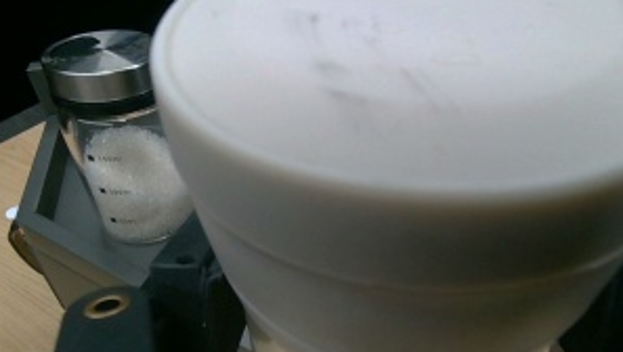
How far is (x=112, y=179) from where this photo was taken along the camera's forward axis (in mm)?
239

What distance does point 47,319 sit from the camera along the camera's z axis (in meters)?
0.363

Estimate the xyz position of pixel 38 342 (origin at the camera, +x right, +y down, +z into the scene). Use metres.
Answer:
(-0.200, 0.123, 0.349)

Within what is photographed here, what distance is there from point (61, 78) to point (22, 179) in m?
0.341

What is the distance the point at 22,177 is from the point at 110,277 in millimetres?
332

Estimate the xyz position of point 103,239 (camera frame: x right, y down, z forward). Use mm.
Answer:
(-119, 37, 272)

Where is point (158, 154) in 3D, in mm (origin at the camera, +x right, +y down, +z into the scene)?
(-78, -11, 240)

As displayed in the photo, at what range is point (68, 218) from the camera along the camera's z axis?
28.5 cm

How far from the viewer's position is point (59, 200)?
297 mm

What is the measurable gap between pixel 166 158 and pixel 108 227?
0.194 feet

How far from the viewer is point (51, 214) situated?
0.282 m

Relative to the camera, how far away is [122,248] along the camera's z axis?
268 millimetres

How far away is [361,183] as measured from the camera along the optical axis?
45mm

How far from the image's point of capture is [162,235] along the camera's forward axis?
0.264m

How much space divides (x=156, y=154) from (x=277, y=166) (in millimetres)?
207

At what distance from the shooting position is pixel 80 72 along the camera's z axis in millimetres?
208
